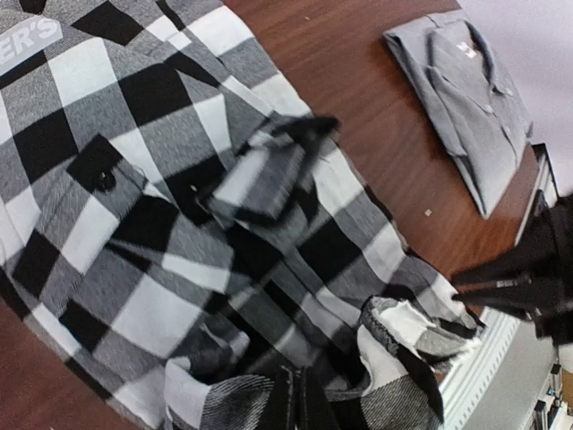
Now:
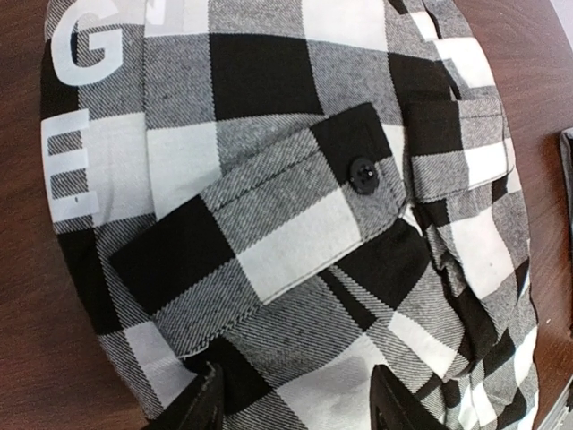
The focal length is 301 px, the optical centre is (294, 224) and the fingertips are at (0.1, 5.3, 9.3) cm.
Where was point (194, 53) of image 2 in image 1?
[10, 151]
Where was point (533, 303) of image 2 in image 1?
[379, 202]
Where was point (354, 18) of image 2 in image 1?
[89, 71]
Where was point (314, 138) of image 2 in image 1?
[69, 174]
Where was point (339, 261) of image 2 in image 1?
[113, 235]
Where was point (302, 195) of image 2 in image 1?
[75, 207]
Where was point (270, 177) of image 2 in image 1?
[58, 205]
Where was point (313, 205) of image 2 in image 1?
[83, 210]
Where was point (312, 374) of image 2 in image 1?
[125, 307]
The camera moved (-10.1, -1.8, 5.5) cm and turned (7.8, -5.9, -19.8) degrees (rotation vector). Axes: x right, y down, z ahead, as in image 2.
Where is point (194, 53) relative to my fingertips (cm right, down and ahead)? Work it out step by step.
Match in image 1: (10, 151)
Lens distortion: too large to triangulate
Estimated depth ≈ 9.2 cm
Right of the camera ≈ -3.5 cm
Down from the camera ≈ -6.1 cm
From the fingertips = (right, down, depth) − fingertips = (-3.5, -6.1, 9.2) − (0.1, 5.3, 9.3) = (-3.6, -11.4, -0.1) cm
Is that point where the fingertips would close? no
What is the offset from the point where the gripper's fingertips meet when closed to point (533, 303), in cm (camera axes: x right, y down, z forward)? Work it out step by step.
Match in image 1: (379, 202)
Lens distortion: too large to triangulate
Estimated depth ≈ 18.5 cm
Right of the camera ≈ 19.3 cm
Down from the camera ≈ 6.4 cm
From the fingertips = (right, down, depth) − fingertips = (19.3, 6.4, 18.5) − (0.1, 5.3, 9.3) = (19.2, 1.1, 9.2) cm
Is that point where the fingertips would close? no
